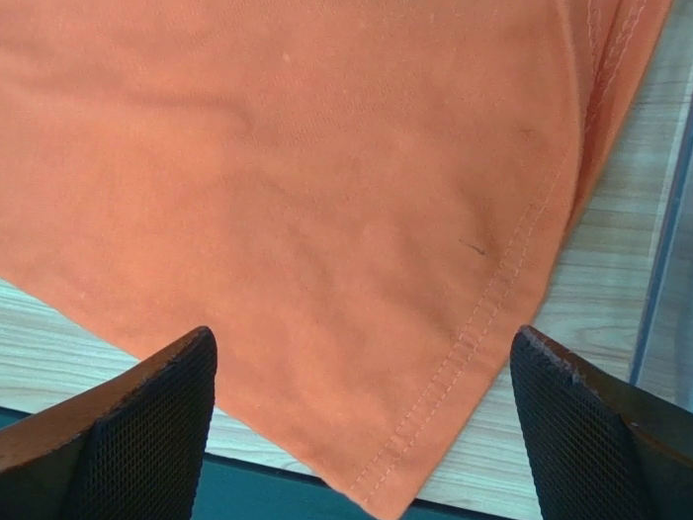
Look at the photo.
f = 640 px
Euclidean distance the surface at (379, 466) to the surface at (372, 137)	12.1 centimeters
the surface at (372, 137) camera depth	21.1 centimeters
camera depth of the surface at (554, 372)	11.8 centimeters
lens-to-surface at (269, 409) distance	24.8 centimeters
